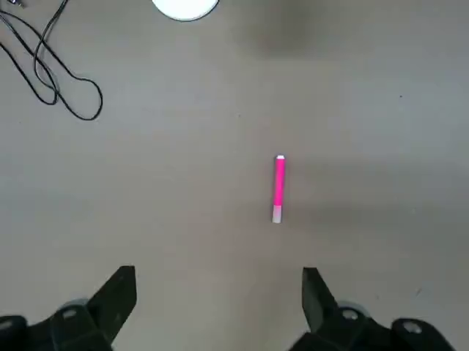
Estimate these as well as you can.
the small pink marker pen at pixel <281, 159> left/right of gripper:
right
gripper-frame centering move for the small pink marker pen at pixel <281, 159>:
right: 8.6 cm, up: 4.1 cm
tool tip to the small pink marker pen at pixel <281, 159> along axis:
38.5 cm
